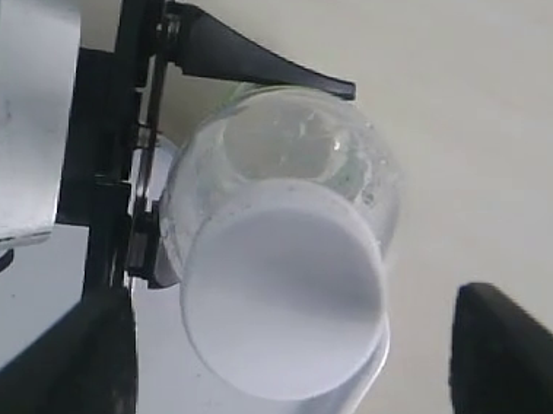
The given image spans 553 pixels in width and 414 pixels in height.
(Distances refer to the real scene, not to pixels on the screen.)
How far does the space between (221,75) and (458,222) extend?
16.4 centimetres

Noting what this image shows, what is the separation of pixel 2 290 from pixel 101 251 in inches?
4.85

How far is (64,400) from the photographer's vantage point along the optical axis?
90 millimetres

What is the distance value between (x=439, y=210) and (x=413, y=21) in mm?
98

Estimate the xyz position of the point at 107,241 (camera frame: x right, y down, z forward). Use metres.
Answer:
(-0.061, 0.012, 0.264)

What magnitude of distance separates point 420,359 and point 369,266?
0.788 feet

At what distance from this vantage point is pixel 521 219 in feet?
1.184

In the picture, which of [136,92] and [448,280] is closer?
[136,92]

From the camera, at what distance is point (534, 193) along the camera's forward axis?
0.361 metres

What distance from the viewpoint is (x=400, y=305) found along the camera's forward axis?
1.185ft

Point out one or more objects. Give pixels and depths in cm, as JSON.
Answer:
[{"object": "cap", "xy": [283, 305], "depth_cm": 13.5}]

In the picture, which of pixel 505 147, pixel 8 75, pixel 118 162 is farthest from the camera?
pixel 505 147

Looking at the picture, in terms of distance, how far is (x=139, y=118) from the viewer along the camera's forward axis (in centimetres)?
25.9

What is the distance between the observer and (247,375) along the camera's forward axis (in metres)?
0.137

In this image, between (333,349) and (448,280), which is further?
(448,280)

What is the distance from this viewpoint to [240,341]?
137 millimetres

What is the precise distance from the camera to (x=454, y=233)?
36.1 cm

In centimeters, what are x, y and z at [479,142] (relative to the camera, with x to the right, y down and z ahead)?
(10.3, -3.3, 36.1)
